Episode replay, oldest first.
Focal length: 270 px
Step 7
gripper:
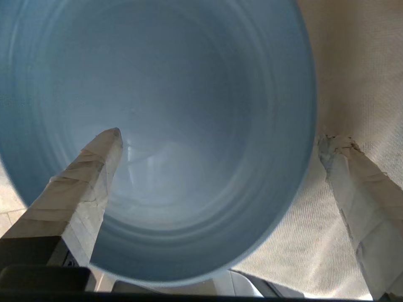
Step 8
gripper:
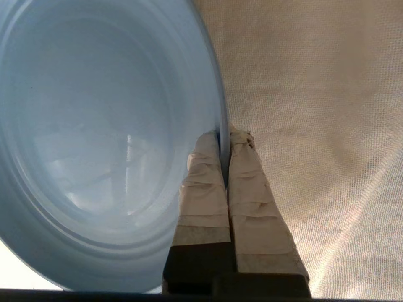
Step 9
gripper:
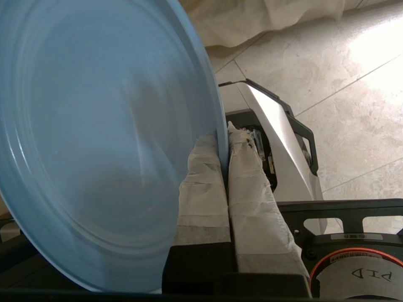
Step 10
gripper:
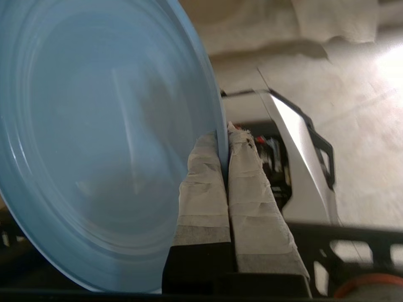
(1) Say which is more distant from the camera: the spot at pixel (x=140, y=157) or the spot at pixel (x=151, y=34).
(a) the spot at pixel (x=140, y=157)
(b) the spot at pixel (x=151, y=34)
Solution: (a) the spot at pixel (x=140, y=157)
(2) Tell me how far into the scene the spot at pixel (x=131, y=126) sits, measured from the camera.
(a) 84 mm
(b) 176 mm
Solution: (b) 176 mm
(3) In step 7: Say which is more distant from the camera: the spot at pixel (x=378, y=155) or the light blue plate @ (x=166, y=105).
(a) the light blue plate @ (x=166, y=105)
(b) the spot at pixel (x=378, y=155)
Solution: (a) the light blue plate @ (x=166, y=105)
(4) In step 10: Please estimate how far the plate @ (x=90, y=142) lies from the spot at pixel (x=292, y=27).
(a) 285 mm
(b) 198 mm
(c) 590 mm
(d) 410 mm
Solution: (c) 590 mm
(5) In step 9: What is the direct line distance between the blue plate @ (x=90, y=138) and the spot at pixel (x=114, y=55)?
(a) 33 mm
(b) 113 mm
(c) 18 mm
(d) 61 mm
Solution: (d) 61 mm
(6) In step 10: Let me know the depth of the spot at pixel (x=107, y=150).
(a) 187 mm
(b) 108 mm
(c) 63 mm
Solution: (a) 187 mm
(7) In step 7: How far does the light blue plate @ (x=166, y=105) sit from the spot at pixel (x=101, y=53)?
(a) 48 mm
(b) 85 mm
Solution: (a) 48 mm
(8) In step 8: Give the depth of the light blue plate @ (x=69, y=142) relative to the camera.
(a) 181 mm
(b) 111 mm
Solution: (a) 181 mm
